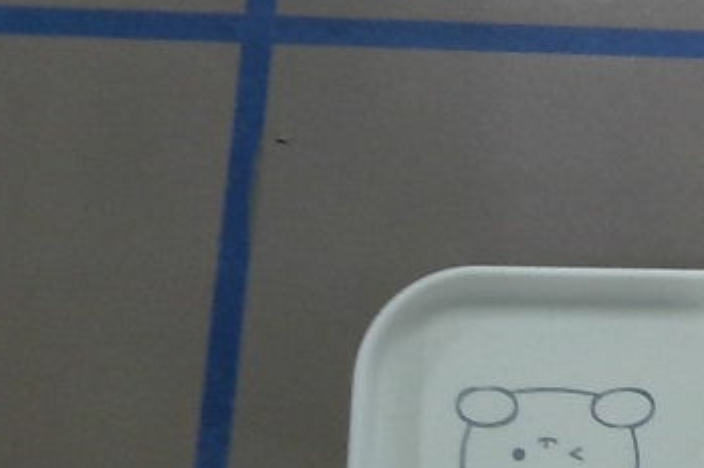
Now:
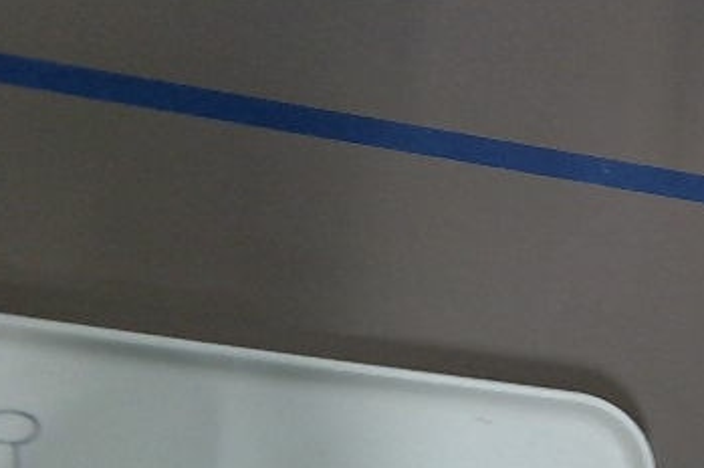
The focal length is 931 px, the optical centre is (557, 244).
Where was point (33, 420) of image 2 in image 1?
[648, 396]
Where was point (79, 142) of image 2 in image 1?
[649, 95]
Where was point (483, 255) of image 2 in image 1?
out of view
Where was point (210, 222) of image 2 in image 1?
out of view
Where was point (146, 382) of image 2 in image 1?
out of view
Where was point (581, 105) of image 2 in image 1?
out of view
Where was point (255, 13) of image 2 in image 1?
out of view
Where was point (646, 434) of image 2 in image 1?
out of view
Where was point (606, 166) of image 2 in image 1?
out of view
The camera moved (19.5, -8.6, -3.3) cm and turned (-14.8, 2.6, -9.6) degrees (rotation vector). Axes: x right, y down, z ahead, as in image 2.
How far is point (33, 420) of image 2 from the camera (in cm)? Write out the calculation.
In image 1: (648, 396)
Lens distortion: small
Corrected for the turn = (648, 396) rotated by (14.8, -2.6, 9.6) degrees = (599, 164)
Shift in x = 599 - 33 = 566 px
Pixels from centre = 599 - 557 = 42 px
Depth = (focal length * move right - pixels from centre * move ahead) / shift = (931 * 19.5 - 42 * (-3.3)) / 566 = (18154.5 - (-138.6)) / 566 = 18293.1 / 566 = 32.3 cm
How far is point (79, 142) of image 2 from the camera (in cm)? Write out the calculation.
In image 1: (649, 95)
Lens distortion: small
Corrected for the turn = (649, 95) rotated by (14.8, -2.6, 9.6) degrees = (658, -150)
Shift in x = 658 - 79 = 579 px
Pixels from centre = 658 - 557 = 101 px
Depth = (focal length * move right - pixels from centre * move ahead) / shift = (931 * 19.5 - 101 * (-3.3)) / 579 = (18154.5 - (-333.3)) / 579 = 18487.8 / 579 = 31.9 cm
